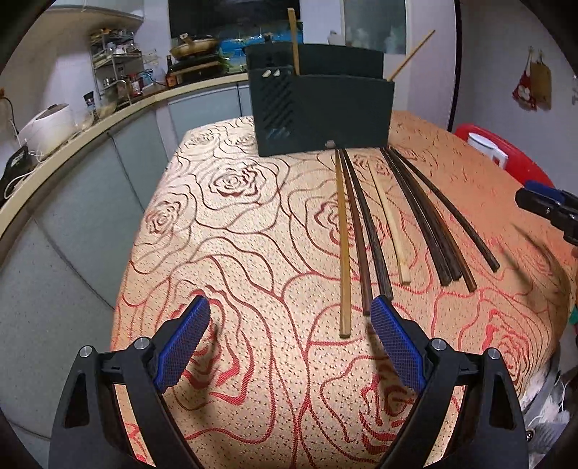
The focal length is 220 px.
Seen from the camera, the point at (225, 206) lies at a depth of 22 cm.
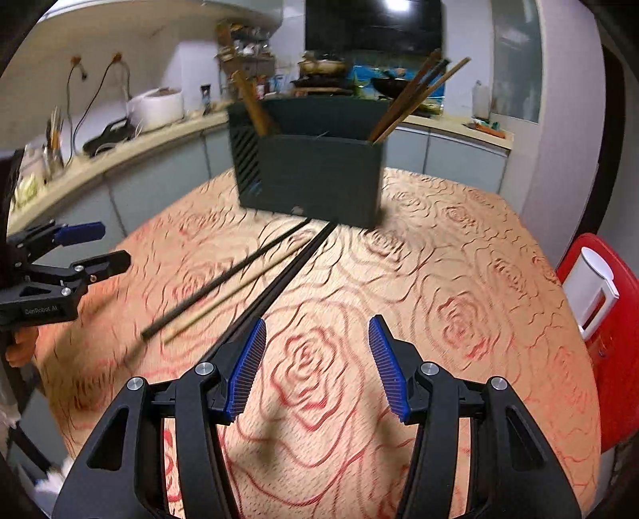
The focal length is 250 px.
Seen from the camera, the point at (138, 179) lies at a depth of 58 cm.
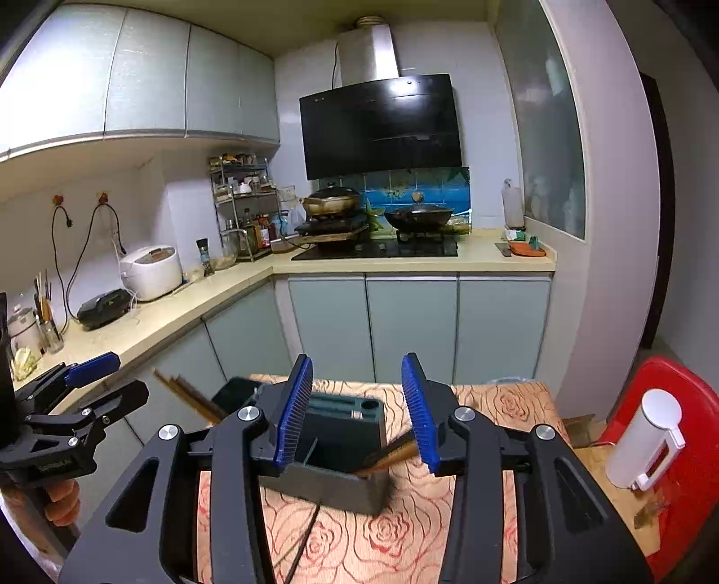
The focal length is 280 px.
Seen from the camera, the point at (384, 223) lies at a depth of 155 cm.
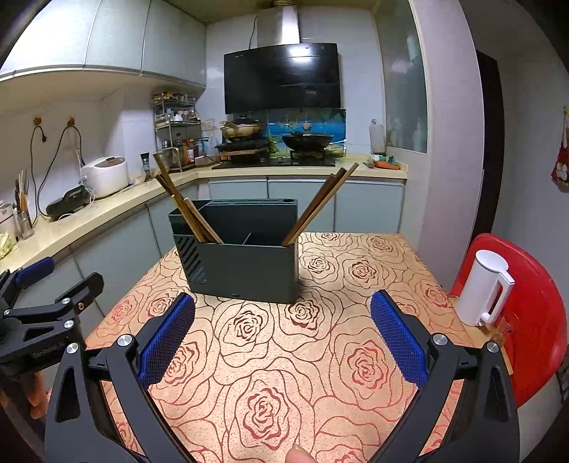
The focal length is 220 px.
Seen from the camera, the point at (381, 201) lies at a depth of 109 cm.
